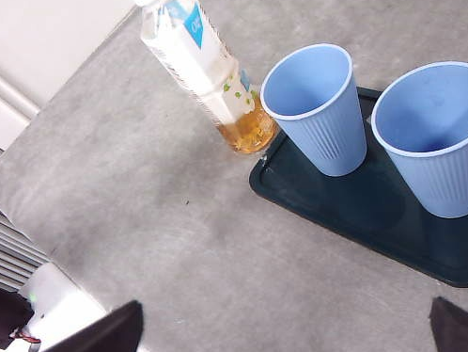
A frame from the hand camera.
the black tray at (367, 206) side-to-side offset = 7.6 cm to the right
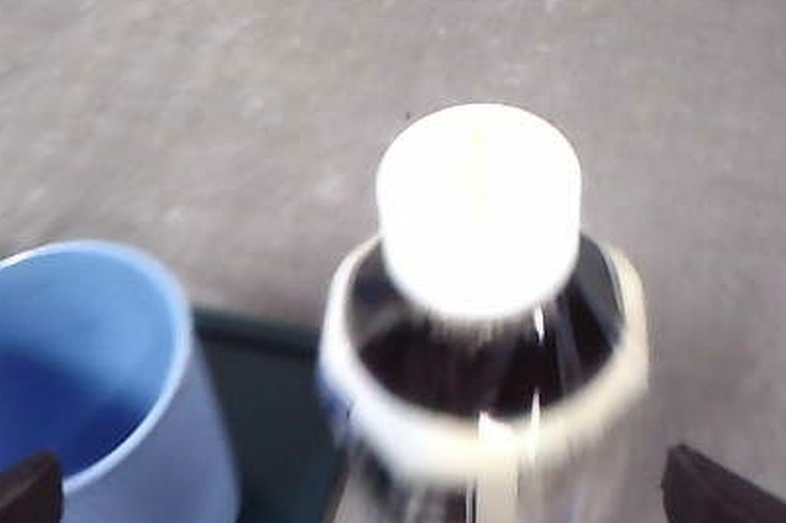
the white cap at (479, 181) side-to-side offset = 1.7 cm to the right
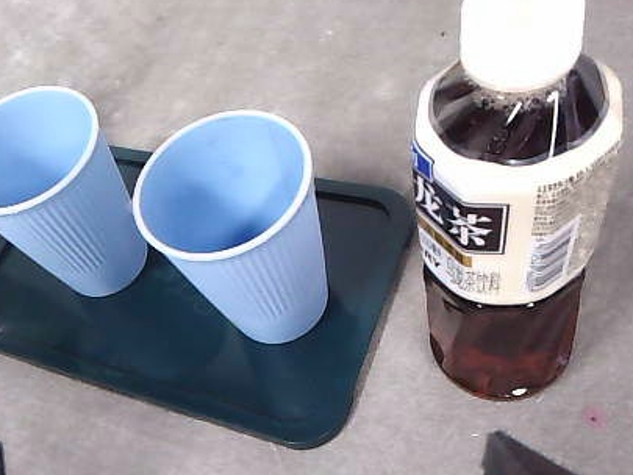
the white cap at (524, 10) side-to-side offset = 7.4 cm to the right
